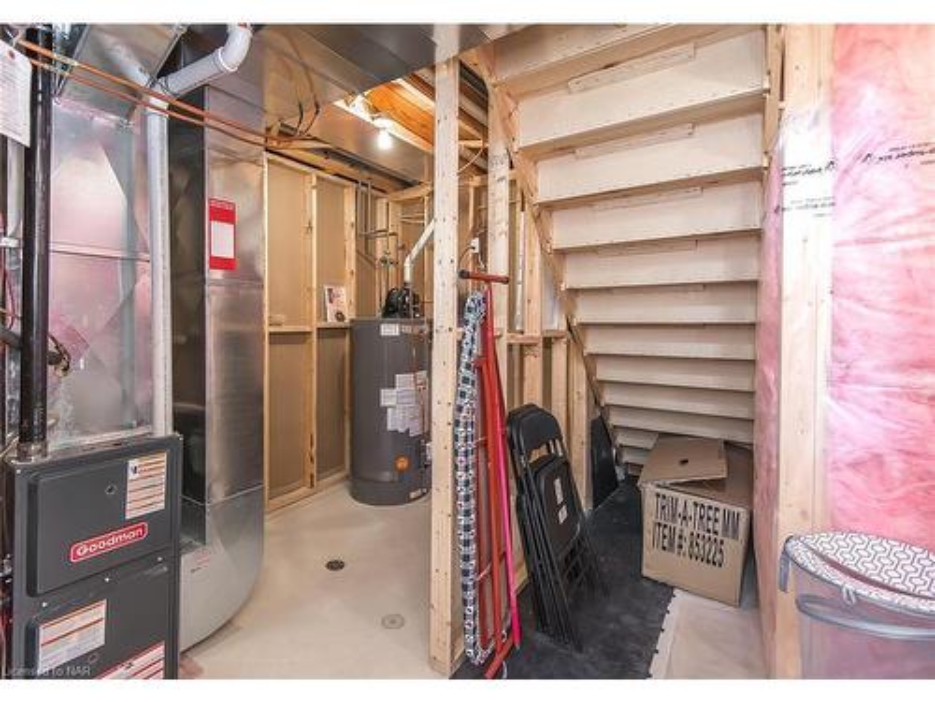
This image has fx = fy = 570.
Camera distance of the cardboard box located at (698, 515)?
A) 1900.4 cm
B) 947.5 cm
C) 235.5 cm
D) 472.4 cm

C) 235.5 cm

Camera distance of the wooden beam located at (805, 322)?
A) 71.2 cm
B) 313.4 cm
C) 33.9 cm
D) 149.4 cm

D) 149.4 cm

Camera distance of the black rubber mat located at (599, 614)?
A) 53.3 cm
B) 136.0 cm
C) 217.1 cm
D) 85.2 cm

C) 217.1 cm

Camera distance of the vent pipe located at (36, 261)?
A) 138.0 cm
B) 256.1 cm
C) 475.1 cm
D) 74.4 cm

A) 138.0 cm

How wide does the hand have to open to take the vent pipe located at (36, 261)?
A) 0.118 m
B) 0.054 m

B) 0.054 m

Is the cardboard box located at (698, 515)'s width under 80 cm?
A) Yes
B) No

A) Yes

